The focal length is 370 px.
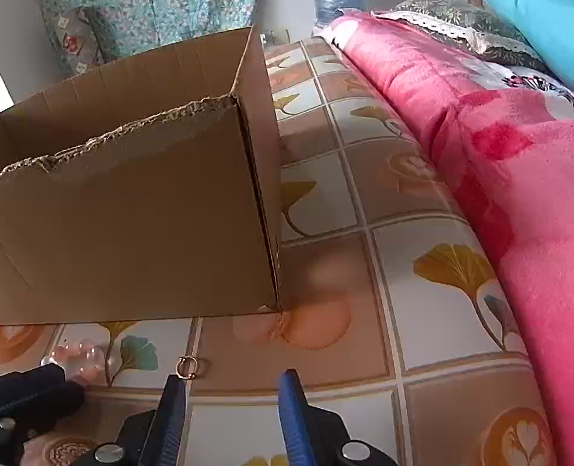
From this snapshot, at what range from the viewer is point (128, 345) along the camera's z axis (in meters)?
0.182

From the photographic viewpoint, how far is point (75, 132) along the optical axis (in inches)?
13.29

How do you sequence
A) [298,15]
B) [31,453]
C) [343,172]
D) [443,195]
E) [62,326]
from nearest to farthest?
[31,453], [62,326], [443,195], [343,172], [298,15]

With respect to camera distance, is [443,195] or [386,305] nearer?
[386,305]

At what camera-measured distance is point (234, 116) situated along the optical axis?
121mm

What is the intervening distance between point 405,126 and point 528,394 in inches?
10.25

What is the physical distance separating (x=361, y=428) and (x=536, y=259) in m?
0.136

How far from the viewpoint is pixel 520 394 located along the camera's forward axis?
0.127 meters

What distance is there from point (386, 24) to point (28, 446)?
731 millimetres

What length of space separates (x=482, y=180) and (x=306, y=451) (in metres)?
0.231

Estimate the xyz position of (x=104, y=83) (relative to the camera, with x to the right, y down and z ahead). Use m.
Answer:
(-0.170, -0.156, 0.310)

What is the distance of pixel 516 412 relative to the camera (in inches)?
4.76

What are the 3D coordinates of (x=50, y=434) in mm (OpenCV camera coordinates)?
(-121, 101, 139)

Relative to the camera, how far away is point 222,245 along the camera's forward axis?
16.1 cm

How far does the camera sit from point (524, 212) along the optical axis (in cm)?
19.7

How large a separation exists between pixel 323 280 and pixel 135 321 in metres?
0.111

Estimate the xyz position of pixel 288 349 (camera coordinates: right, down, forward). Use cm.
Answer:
(0.1, 5.5, 17.0)

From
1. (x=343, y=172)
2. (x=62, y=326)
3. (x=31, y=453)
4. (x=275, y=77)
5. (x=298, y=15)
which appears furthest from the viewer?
(x=298, y=15)

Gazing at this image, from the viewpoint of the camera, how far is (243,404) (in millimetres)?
150

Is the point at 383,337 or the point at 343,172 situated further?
the point at 343,172

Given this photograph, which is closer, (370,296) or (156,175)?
(156,175)

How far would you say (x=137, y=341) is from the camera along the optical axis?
0.604 ft

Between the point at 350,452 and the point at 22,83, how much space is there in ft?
6.563
